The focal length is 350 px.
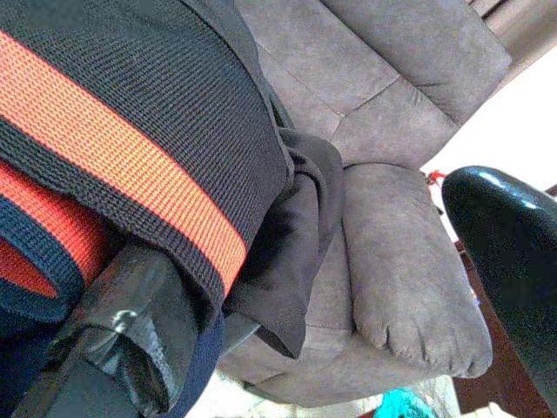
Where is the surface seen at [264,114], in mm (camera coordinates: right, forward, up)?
(-5, 106, 26)

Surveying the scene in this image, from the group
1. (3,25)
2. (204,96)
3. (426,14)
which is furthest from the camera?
(426,14)

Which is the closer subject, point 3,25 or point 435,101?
point 3,25

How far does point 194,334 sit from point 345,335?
63.2 cm

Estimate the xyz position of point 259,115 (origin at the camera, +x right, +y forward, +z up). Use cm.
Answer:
(-0.6, 10.3, 2.5)

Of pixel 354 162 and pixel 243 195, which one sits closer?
pixel 243 195

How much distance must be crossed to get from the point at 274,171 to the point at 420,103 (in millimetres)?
911

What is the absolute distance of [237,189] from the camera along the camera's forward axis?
8.2 centimetres

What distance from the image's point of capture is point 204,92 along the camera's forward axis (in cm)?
8.4

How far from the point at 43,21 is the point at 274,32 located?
0.79 meters

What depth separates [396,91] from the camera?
2.904 feet

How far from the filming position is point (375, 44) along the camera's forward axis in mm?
846

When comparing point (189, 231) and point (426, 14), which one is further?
point (426, 14)

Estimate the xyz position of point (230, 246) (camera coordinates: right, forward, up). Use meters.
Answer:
(-0.011, 0.075, -0.009)

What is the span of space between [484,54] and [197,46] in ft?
3.29

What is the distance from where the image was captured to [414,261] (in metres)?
0.68

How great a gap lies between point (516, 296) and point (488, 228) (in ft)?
0.06

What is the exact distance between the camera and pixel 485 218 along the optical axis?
0.09 meters

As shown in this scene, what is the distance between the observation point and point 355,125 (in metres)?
0.89

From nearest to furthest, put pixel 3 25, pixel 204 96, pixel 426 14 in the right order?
pixel 3 25
pixel 204 96
pixel 426 14

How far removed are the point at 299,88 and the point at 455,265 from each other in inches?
20.31

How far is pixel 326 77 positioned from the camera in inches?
32.74

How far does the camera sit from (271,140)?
107 millimetres
